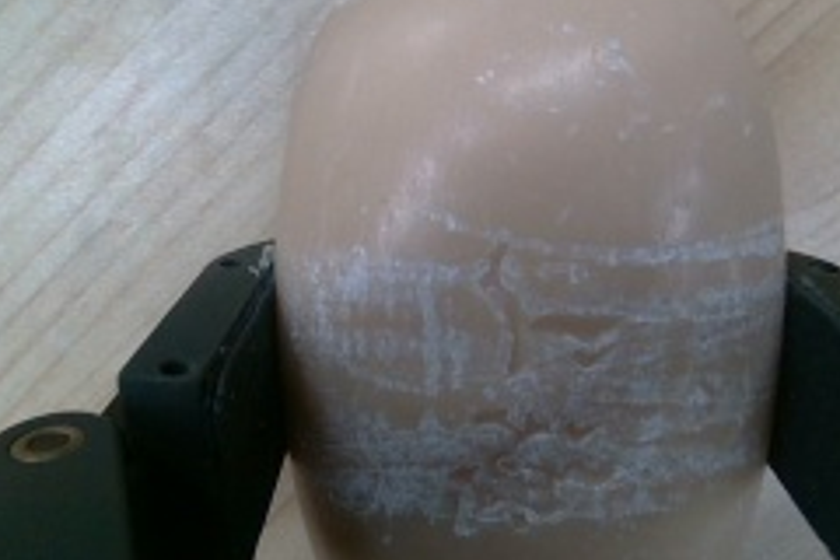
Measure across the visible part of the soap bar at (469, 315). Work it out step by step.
Real span ≈ 4.8 cm
Edge pixels: (281, 315), (778, 315)
Apparent span = 778 - 281 = 497 px
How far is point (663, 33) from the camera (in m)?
0.066
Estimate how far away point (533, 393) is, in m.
0.068
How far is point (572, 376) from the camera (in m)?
0.068
